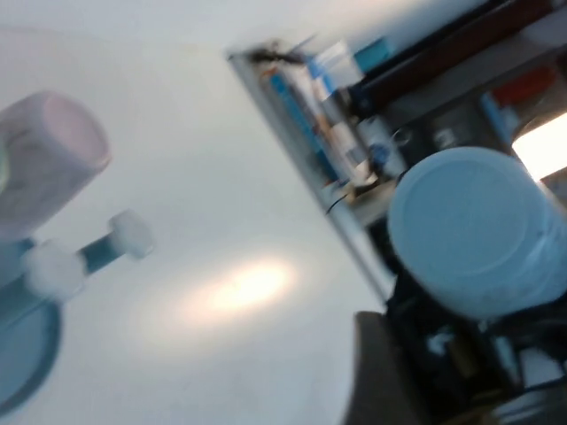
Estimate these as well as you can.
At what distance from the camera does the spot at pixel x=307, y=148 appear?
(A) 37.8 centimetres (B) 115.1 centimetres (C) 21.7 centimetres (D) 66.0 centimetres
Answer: B
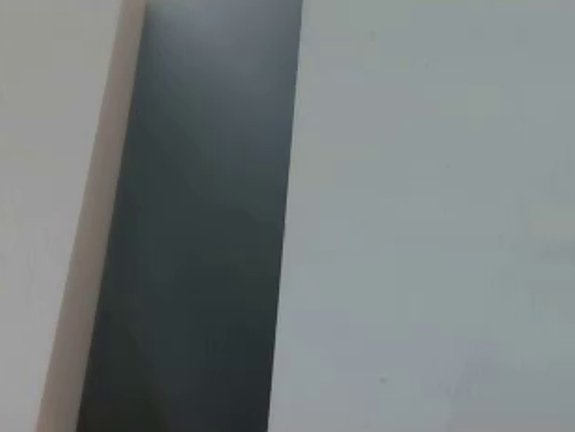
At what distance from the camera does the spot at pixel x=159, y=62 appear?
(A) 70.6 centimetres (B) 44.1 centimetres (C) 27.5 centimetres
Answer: A
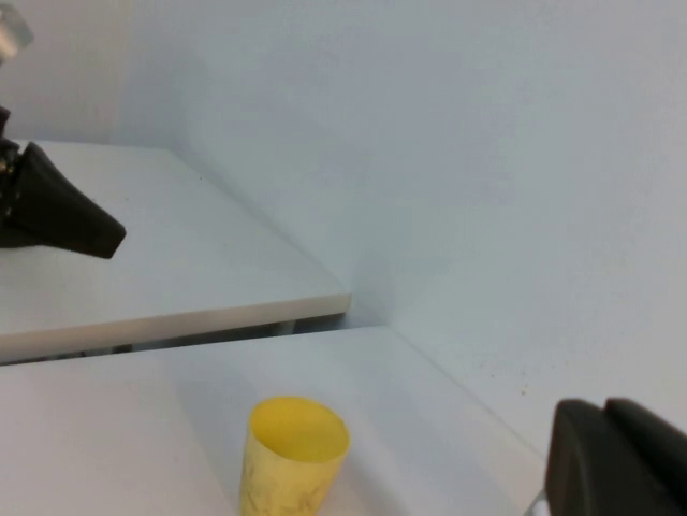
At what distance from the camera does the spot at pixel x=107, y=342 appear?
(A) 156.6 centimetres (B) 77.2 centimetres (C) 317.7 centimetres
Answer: B
